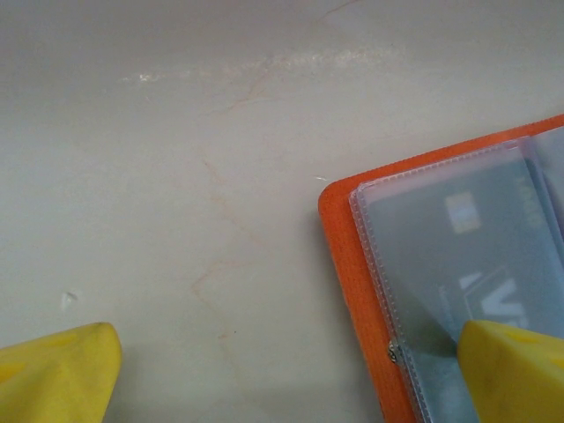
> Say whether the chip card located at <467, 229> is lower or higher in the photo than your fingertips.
Higher.
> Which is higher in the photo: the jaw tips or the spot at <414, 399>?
The jaw tips.
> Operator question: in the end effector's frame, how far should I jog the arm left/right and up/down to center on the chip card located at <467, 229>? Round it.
Right: 5 centimetres, then up: 2 centimetres.
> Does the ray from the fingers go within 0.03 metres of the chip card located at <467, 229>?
No.
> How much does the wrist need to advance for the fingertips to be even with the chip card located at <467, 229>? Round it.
Approximately 2 centimetres.
